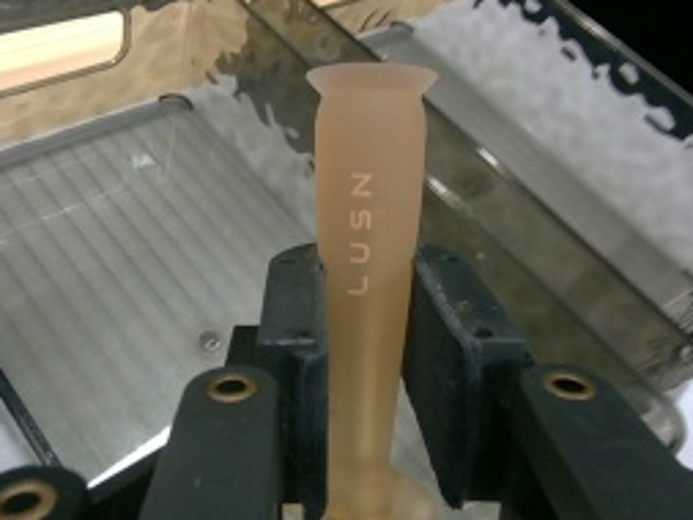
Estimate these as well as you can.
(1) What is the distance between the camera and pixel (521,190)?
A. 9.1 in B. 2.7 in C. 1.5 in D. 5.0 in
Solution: A. 9.1 in
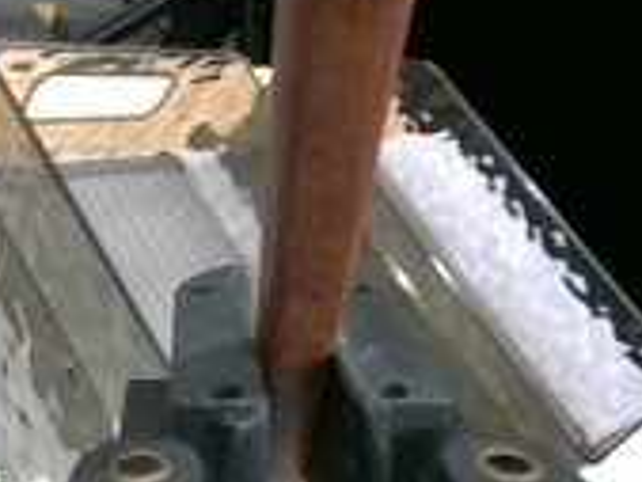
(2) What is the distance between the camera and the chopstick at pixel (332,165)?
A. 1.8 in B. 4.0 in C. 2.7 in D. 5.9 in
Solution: C. 2.7 in
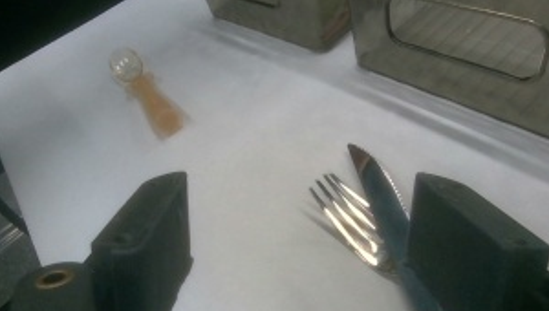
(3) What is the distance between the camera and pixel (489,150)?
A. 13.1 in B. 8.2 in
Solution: B. 8.2 in
